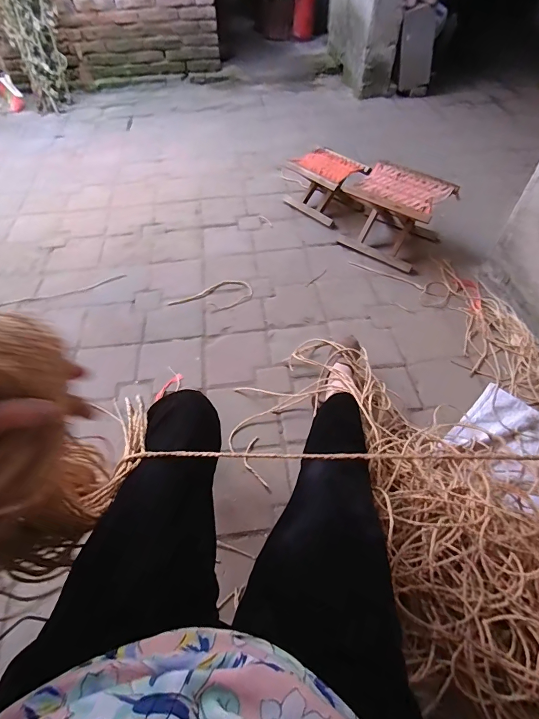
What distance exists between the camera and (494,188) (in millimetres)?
1672

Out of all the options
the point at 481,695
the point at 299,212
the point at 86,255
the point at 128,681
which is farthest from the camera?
the point at 299,212

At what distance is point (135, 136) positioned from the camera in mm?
2159

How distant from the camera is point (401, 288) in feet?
4.421

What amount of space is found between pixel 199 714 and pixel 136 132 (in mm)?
2649

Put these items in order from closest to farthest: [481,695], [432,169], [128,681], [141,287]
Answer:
[128,681] < [481,695] < [141,287] < [432,169]

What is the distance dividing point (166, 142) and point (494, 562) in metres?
2.395

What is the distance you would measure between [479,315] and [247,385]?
842 mm

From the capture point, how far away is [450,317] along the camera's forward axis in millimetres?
1264

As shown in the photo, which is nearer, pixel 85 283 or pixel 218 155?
pixel 85 283

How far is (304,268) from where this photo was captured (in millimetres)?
1413

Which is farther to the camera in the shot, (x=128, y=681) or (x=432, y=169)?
(x=432, y=169)

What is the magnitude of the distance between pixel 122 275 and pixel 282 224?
0.706 metres

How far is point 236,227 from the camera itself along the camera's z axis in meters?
1.579

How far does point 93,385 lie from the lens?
1.073 meters

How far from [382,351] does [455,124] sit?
5.938 ft

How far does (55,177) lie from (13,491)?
2015mm

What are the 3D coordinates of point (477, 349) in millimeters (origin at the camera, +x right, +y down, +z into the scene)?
(676, -34, 1190)

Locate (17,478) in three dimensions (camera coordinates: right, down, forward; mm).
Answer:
(-199, 94, 289)

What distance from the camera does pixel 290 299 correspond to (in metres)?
1.307

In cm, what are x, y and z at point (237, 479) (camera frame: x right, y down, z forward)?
(-8.0, 30.0, 91.3)

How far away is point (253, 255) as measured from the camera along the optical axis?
4.806 ft

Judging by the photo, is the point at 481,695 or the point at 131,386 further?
the point at 131,386
